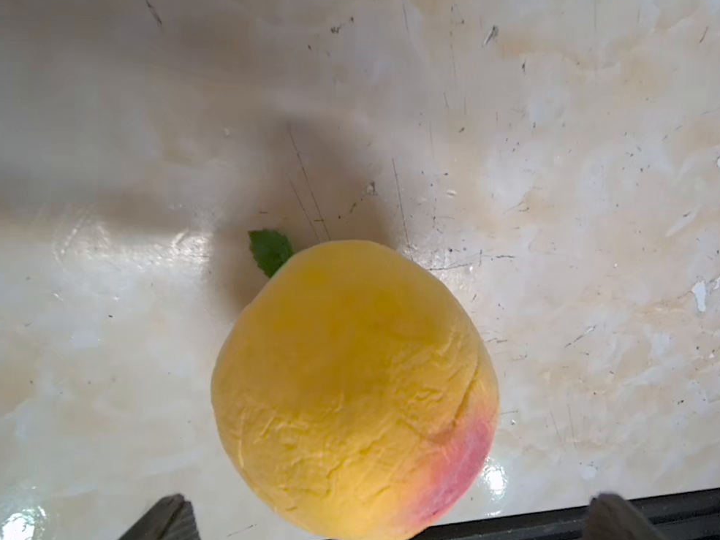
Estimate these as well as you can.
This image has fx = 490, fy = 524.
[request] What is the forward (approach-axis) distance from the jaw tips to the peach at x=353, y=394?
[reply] 1.9 centimeters
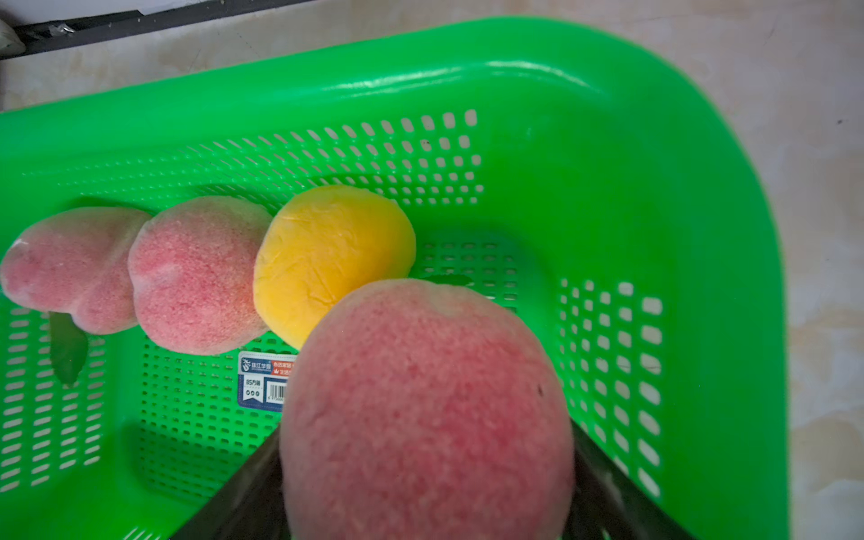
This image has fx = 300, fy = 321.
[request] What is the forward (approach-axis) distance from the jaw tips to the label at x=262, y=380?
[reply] 8.6 centimeters
